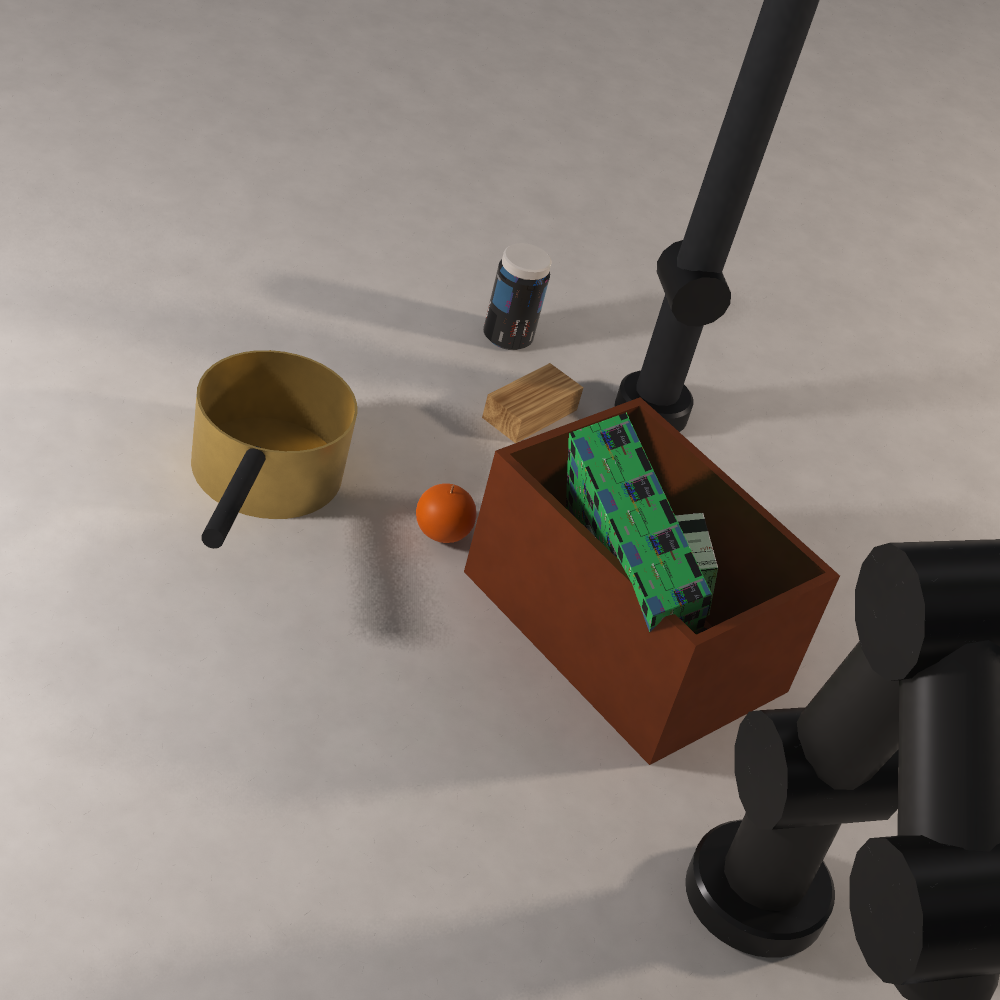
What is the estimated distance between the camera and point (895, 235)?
265.6cm

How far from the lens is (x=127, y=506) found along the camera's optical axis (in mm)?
1927

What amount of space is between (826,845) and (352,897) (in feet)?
1.363

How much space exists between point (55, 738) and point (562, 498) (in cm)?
59.2

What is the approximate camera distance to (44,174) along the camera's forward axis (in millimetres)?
2345

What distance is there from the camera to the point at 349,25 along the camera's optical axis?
2.796m

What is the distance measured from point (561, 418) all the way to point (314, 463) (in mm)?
378

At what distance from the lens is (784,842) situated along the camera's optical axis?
159.7 cm

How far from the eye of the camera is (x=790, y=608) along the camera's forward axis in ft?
5.842

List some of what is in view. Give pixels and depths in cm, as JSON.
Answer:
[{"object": "pot", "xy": [269, 419], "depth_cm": 207.0}, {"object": "block", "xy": [532, 402], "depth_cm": 213.8}]

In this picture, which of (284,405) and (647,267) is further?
(647,267)

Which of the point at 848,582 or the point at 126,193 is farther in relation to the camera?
the point at 126,193

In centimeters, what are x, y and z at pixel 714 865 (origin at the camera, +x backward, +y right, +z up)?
(-168.2, 19.5, -33.2)

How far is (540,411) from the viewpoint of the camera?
213.2 cm

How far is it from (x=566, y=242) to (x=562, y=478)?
61.8 cm

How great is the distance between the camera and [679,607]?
1.708 m

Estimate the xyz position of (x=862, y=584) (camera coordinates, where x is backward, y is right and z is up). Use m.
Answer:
(-1.396, 0.273, -0.064)

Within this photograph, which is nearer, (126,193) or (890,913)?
(890,913)
